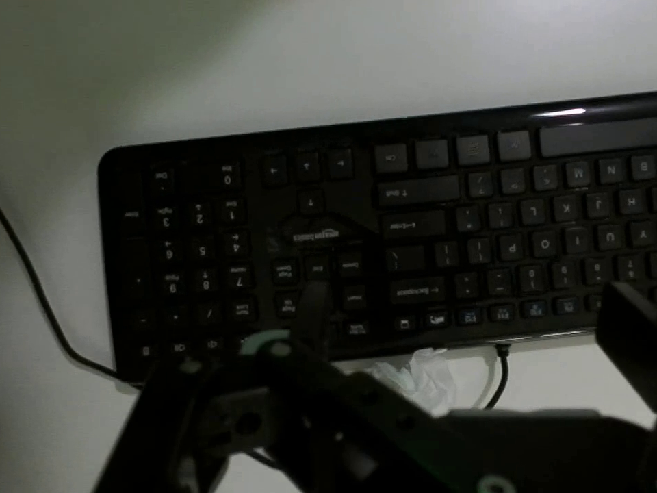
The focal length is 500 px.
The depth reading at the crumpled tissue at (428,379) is 286 millimeters.
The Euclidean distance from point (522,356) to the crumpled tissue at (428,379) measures 69 millimeters.
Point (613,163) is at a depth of 278 millimeters.
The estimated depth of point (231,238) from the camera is 295 millimeters.
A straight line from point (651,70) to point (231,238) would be 269 millimeters long.
